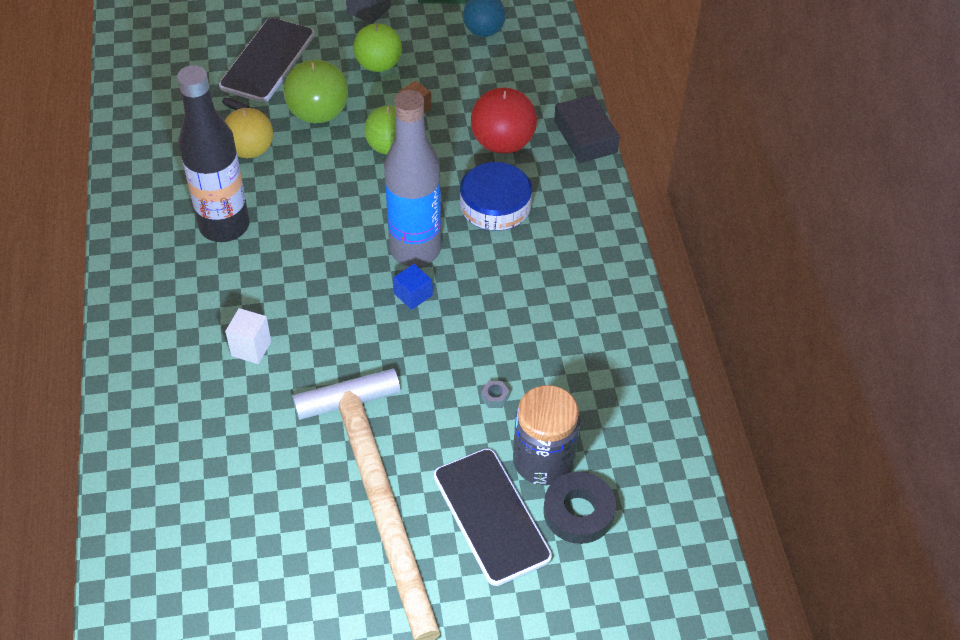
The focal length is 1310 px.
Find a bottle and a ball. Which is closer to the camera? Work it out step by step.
Bottle: at (210, 162), depth ~ 142.0 cm
Ball: at (484, 17), depth ~ 170.3 cm
Depths: 142.0 < 170.3
Closer to the camera: bottle
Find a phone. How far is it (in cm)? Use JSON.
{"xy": [267, 60], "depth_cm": 170.1}
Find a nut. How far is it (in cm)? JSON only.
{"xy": [495, 388], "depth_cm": 139.8}
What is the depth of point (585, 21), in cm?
310.0
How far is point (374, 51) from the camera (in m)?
1.659
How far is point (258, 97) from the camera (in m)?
1.660
